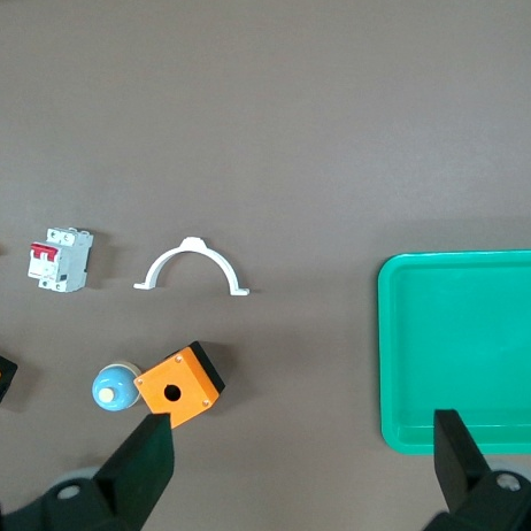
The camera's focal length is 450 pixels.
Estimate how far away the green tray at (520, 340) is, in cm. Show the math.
Physical size ≈ 26.3 cm
Edges: (511, 251), (516, 452)
Apparent size = sqrt((516 - 511)^2 + (452 - 251)^2) = 201 px
Depth = focal length * physical size / apparent size = 450 * 26.3 / 201 = 58.9 cm
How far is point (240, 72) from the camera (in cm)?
57.4
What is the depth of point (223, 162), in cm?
58.4
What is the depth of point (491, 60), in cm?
55.7
